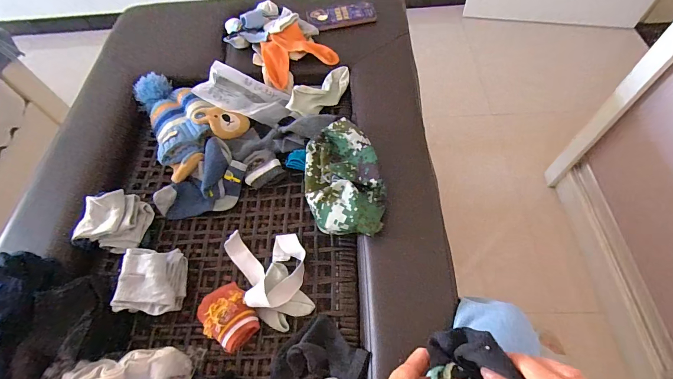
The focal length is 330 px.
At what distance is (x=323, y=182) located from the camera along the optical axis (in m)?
0.594

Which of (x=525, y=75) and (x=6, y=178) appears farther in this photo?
(x=525, y=75)

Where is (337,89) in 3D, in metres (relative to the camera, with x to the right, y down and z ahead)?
(0.003, -0.224, 0.737)

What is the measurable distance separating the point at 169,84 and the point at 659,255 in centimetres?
125.2

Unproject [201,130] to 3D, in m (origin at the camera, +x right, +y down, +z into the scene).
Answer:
(-0.277, -0.121, 0.677)

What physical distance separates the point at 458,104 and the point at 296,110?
3.162ft

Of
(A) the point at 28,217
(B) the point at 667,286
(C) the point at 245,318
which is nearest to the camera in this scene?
(C) the point at 245,318

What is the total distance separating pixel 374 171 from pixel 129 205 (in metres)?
0.438

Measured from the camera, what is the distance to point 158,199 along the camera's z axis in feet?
2.037

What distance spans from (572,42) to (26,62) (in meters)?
2.187

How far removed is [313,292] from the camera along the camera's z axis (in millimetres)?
555

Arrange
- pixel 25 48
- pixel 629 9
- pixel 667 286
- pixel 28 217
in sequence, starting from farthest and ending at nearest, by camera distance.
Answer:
pixel 629 9 → pixel 25 48 → pixel 667 286 → pixel 28 217

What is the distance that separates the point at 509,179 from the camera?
1278mm

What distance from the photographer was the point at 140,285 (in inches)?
20.30

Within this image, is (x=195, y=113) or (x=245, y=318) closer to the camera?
(x=245, y=318)

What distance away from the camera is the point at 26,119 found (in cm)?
122.2

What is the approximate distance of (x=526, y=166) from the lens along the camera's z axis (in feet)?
4.076

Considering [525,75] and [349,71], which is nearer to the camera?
[349,71]

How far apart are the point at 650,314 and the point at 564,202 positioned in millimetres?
391

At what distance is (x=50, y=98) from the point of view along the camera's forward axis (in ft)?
4.314

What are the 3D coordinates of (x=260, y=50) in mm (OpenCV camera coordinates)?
(-173, -315, 748)

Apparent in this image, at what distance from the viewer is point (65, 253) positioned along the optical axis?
564mm
